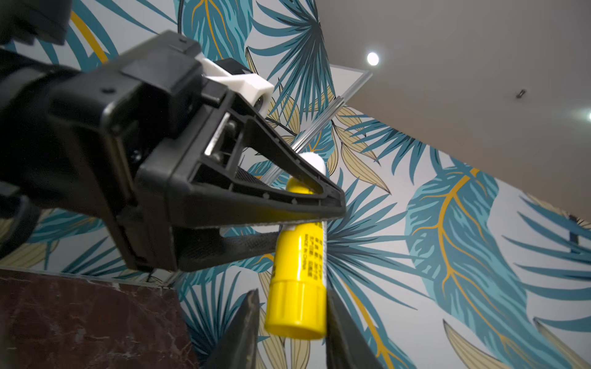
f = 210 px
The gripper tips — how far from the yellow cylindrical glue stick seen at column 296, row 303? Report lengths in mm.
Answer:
21 mm
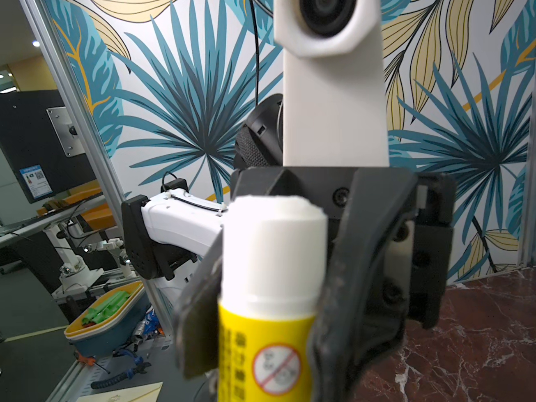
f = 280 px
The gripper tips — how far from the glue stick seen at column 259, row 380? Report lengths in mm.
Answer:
50 mm
